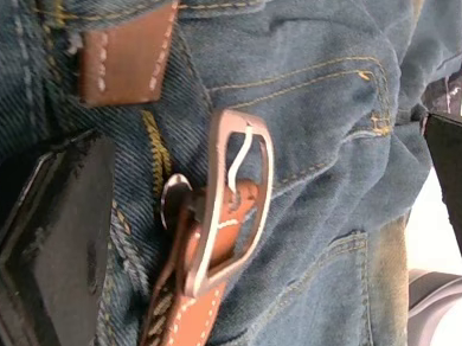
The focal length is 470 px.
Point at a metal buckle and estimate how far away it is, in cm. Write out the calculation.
Position in the image: (200, 280)
Edges: (219, 283), (249, 115)
Size in pixels = √((249 − 219)² + (283 − 115)²) = 171 px
Actual size ≈ 4.1 cm
Depth = focal length × actual size / size in pixels = 470 × 4.1 / 171 = 11.3 cm
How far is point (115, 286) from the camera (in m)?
0.102
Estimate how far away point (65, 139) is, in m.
0.082
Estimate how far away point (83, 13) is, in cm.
8.7
